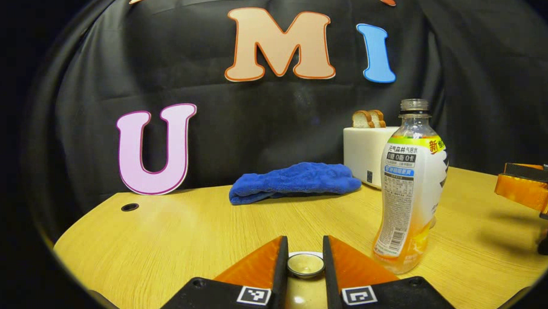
> How much distance separates the camera from the spot at <345, 224>?
1) 50.0 centimeters 2) 83.7 centimeters 3) 29.9 centimeters 4) 140.0 centimeters
3
> Is the spot at <364, 74> more in the foreground than the spot at <447, 215>?
1) No 2) Yes
1
> Which is farther away in this picture, the spot at <156, 155> or the spot at <403, 146>?
1) the spot at <156, 155> 2) the spot at <403, 146>
1
> For this image, determine the depth of the spot at <306, 139>.
1) 69.9 centimeters 2) 42.3 centimeters
1
> What's the depth to the spot at <327, 109>?
1) 68.6 centimeters 2) 143.1 centimeters
1
